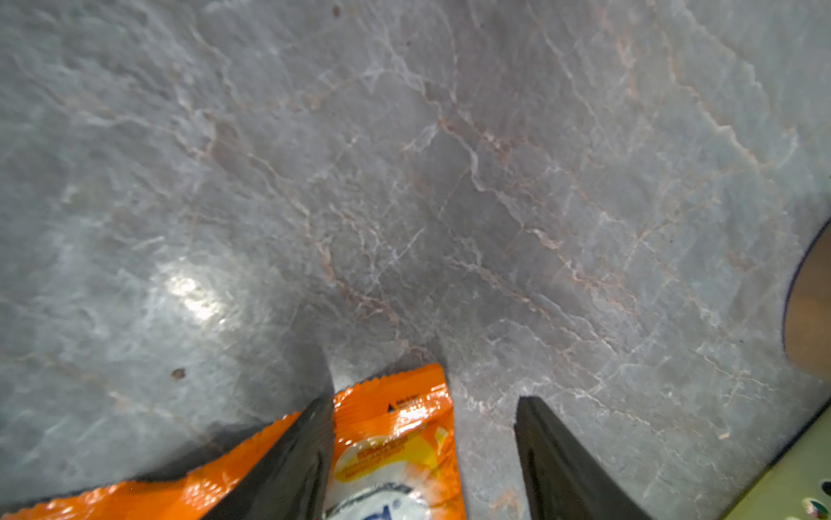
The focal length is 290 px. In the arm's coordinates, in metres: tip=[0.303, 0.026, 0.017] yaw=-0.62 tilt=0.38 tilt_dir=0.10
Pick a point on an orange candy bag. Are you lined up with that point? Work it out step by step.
Orange candy bag: pixel (394, 479)
Going straight down, the gripper lands at: (417, 409)
Error right in the image ≈ -0.010 m
Error up in the image ≈ -0.017 m
Image right, in the arm's axes = (cos(yaw), sin(yaw)) = (cos(-0.62), sin(-0.62)) = (0.814, -0.581)
Image up, in the arm's axes = (-sin(yaw), cos(yaw)) = (0.581, 0.814)
Move = error right × image right + error up × image up = -0.010 × (0.814, -0.581) + (-0.017) × (0.581, 0.814) = (-0.018, -0.008) m
Target = tip + move = (0.303, 0.026) + (-0.018, -0.008) = (0.285, 0.018) m
Distance to move = √((-0.018)² + (-0.008)²) = 0.01970 m
Lined up (within 0.02 m)? 0.01970 < 0.02, so yes
